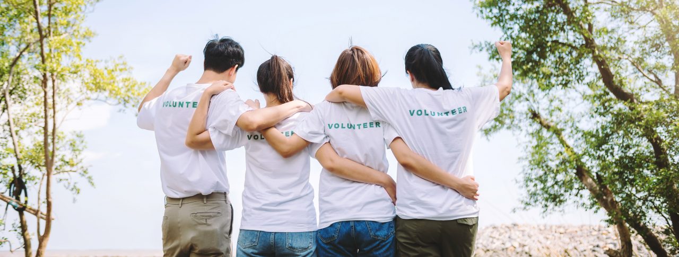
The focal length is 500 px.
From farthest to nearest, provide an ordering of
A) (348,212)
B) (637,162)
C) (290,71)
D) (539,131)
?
(539,131) > (637,162) > (290,71) > (348,212)

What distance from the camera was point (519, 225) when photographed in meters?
12.9

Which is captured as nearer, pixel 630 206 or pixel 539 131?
pixel 630 206

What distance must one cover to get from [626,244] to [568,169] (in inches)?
60.0

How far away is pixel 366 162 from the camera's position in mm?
2516

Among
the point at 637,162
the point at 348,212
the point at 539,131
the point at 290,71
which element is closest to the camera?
the point at 348,212

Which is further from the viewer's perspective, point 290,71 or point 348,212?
point 290,71

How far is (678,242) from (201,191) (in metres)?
6.59

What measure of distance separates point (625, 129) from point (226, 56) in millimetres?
5842

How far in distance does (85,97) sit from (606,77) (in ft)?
30.4

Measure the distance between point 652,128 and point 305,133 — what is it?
5.74 metres

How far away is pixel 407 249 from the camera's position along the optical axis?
241cm

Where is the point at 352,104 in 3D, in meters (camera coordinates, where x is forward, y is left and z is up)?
(2.59, -0.07, 0.13)

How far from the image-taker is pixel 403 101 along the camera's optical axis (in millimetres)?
2498

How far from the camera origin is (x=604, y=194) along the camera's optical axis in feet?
23.7

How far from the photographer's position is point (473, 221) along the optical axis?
2475 millimetres

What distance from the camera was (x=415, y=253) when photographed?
2398 millimetres

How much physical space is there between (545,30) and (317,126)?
586 centimetres

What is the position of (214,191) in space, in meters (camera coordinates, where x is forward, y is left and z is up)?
(2.85, 0.72, -0.36)

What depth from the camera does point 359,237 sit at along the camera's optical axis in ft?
7.79

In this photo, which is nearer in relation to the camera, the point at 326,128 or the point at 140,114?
the point at 326,128

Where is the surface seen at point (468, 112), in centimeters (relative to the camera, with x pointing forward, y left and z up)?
(256, -67, 8)

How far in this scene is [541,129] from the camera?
826 centimetres
